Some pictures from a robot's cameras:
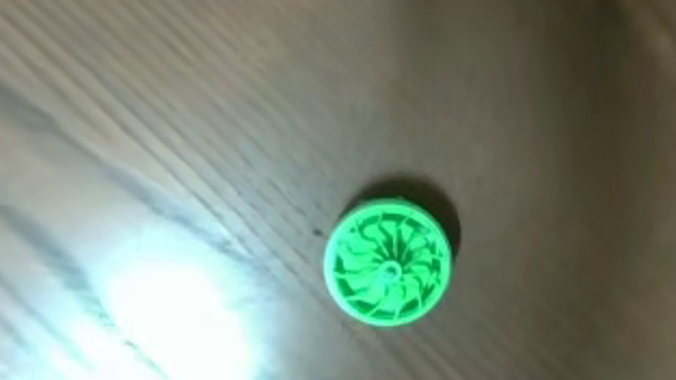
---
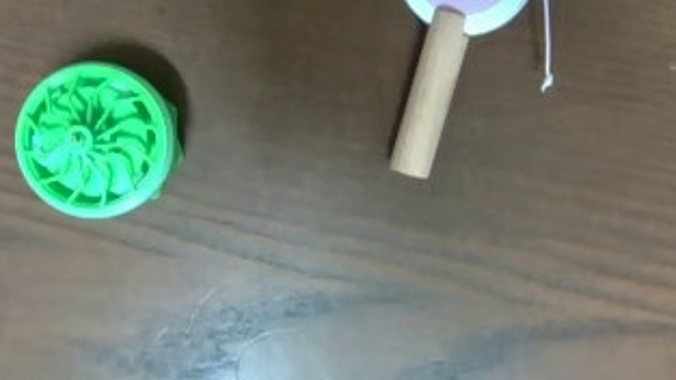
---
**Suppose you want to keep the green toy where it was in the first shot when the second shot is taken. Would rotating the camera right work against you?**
Yes.

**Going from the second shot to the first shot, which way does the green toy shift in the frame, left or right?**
Right.

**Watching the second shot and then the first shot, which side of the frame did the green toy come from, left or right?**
Left.

